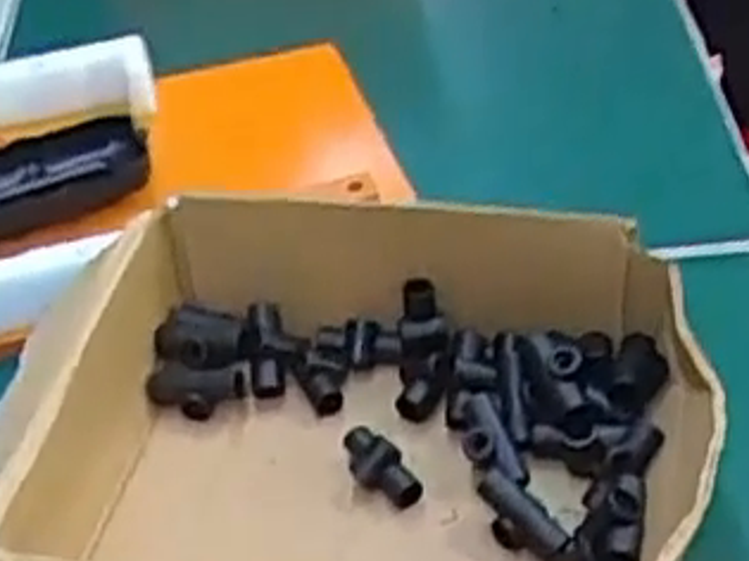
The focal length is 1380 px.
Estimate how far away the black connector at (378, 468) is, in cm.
54.9
